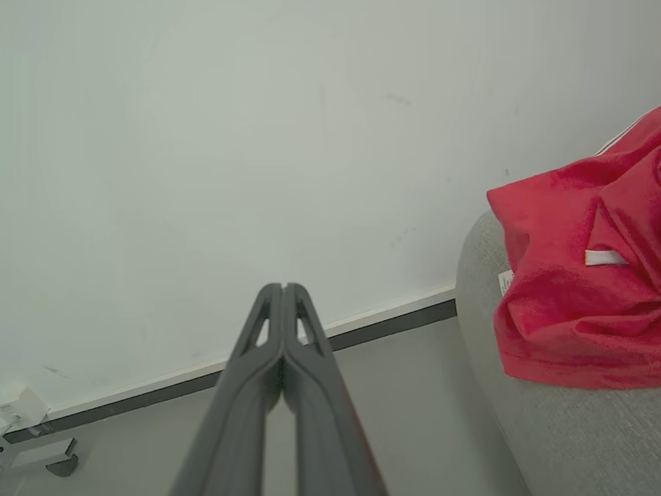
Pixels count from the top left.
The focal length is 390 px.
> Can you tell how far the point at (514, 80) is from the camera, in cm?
Approximately 60.1 centimetres.
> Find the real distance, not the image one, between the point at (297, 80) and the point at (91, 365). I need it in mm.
Approximately 750 millimetres.
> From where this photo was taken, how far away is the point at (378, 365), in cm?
Approximately 75.3 centimetres.
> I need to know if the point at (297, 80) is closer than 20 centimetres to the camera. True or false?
False.
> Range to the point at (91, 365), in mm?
Approximately 819 millimetres.
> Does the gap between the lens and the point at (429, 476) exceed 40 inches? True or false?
False.
